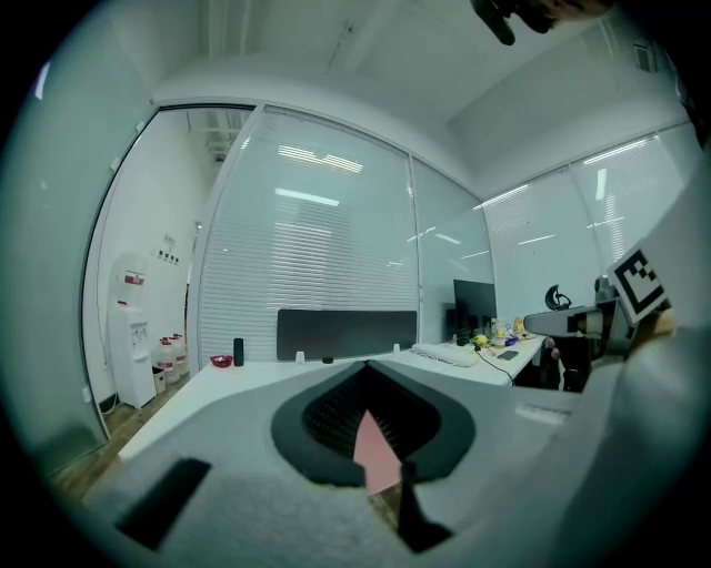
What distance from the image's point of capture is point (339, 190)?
0.922 metres

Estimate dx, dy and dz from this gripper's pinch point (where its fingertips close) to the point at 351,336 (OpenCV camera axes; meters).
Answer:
(-0.053, 0.234, 0.713)

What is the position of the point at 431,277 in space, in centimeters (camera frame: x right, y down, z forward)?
(51.1, -1.6, 115.9)

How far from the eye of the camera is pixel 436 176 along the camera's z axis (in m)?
1.361

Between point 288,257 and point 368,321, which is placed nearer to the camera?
point 288,257

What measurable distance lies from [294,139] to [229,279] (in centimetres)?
92.3

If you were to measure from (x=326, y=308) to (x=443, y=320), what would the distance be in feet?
2.930

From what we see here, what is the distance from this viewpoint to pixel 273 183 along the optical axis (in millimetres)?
766

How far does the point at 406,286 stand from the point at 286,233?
76.1 cm

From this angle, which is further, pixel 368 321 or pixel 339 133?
pixel 339 133

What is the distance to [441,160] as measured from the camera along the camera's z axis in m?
1.463

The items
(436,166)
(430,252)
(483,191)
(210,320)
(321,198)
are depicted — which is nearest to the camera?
(210,320)

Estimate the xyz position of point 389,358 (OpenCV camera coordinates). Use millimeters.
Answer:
(151, 414, 826)

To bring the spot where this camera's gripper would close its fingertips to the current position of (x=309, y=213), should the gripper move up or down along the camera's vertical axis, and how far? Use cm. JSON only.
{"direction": "up", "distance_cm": 40.6}

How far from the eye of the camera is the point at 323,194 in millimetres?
879

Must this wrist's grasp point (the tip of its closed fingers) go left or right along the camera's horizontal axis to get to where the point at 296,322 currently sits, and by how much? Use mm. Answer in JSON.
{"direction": "left", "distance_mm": 299}

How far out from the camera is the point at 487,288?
1197 millimetres

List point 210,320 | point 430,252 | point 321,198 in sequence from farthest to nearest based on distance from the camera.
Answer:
point 430,252 → point 321,198 → point 210,320

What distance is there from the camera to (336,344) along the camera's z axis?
2.577 feet

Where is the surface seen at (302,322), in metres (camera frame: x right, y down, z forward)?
(-0.264, 0.193, 0.731)

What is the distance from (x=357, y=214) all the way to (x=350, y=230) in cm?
11.5

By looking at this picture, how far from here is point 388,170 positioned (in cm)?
111.2

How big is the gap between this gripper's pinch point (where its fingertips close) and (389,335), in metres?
0.860

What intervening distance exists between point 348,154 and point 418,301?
3.606 ft

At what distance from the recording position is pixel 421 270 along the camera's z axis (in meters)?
1.117

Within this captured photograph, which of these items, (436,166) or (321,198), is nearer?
(321,198)

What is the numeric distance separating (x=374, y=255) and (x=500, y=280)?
1590mm
